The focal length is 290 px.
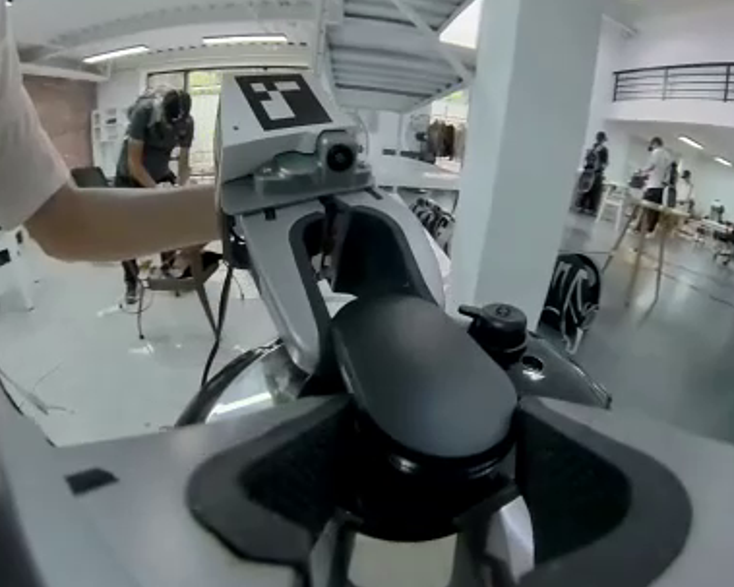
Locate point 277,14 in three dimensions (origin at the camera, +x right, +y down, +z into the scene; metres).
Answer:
(-1.336, -3.407, 2.774)

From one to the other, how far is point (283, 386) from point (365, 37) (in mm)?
964

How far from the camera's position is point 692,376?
920mm

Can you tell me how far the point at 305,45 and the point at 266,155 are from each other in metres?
5.799

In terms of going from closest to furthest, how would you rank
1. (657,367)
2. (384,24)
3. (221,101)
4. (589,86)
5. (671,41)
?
(221,101), (589,86), (657,367), (384,24), (671,41)

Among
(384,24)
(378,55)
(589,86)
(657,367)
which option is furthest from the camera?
(384,24)

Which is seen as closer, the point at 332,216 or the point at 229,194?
the point at 229,194

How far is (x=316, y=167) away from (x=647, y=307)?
2.492 metres

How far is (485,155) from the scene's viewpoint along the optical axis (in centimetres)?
62.1

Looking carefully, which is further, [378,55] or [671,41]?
[671,41]

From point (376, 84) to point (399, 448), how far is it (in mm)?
1650

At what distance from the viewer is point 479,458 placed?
2.89 inches

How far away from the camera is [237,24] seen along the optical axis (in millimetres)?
2927

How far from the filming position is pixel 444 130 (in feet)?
15.690

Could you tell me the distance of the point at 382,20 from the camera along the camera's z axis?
123.6cm

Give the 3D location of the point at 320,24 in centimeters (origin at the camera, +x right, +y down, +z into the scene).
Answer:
(-15.9, -68.2, 58.8)

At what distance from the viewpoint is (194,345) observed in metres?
1.716

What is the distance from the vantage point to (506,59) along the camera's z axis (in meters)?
0.474

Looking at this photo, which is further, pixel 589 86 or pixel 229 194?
pixel 589 86

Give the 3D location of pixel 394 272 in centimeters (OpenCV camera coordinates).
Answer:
(1.7, -1.4, 18.8)

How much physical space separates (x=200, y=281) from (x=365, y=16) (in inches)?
68.01

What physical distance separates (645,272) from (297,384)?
11.101 ft

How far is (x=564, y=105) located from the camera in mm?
496
